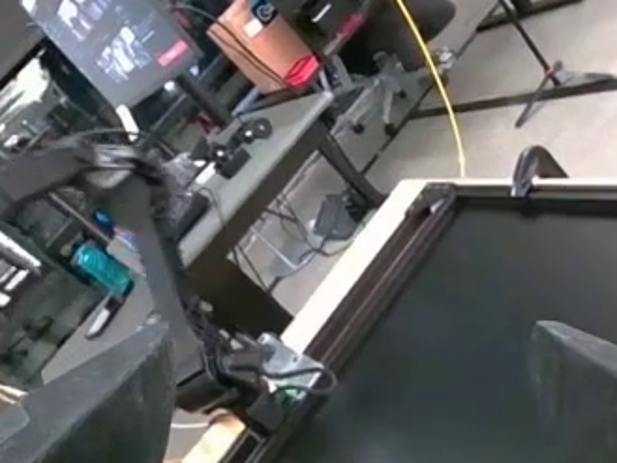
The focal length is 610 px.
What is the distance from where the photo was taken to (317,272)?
116.20 inches

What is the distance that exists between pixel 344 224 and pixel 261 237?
2.328ft

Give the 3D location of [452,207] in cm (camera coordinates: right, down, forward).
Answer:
(19.3, -3.2, 81.4)

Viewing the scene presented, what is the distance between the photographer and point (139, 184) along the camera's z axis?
0.752 metres

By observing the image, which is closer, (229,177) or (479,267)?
(479,267)

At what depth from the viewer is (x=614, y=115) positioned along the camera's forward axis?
2.187 meters

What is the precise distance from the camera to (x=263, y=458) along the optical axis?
714 millimetres

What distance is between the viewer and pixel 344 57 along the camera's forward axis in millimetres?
3424

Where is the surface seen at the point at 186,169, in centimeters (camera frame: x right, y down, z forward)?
(-26.6, -13.5, 133.1)

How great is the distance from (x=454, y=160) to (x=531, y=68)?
607 millimetres

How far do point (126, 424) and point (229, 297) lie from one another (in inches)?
39.46

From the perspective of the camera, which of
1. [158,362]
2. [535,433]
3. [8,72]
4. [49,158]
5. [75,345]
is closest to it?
[158,362]

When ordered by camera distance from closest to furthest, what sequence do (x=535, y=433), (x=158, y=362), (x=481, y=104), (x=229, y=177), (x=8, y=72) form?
1. (x=158, y=362)
2. (x=535, y=433)
3. (x=229, y=177)
4. (x=481, y=104)
5. (x=8, y=72)

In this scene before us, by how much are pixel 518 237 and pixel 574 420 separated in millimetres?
632

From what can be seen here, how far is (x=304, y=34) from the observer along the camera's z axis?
236.7cm

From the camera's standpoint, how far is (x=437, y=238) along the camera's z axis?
80.4cm

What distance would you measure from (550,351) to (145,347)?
0.211ft

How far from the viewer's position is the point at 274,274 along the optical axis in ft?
10.896

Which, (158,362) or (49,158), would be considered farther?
(49,158)

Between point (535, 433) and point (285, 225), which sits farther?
point (285, 225)

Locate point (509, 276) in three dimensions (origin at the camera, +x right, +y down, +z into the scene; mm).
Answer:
(216, 48, 652)

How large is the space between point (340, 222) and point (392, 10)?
104.9cm

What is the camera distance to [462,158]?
2.744 m
